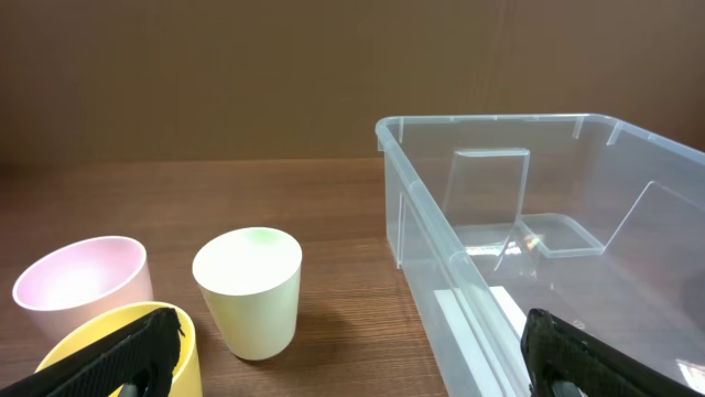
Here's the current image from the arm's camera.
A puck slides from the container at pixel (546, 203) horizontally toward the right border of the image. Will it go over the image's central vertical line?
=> no
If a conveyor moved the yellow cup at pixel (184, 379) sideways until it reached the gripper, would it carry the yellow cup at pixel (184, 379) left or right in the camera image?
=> right
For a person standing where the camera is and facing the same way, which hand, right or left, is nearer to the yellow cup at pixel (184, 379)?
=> left
